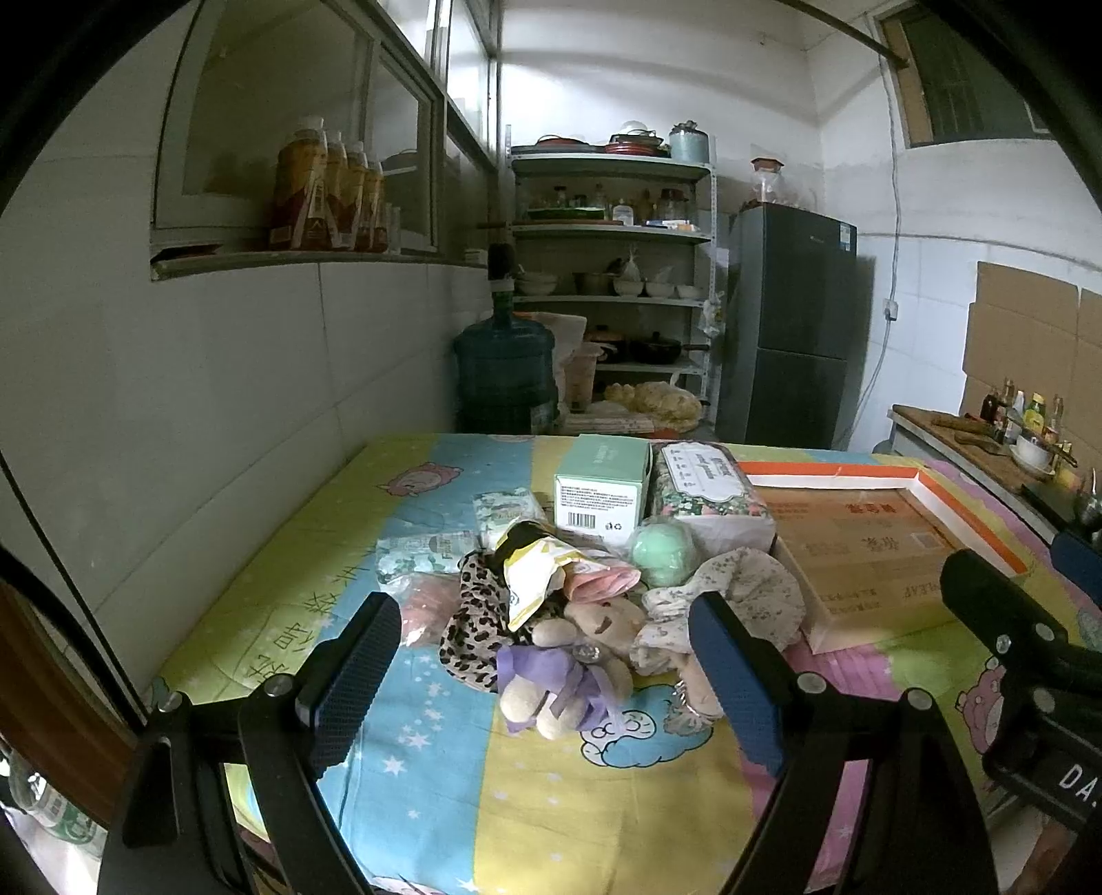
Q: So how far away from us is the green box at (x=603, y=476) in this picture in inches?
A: 12.0 inches
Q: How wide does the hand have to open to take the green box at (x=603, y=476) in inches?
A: 2.6 inches
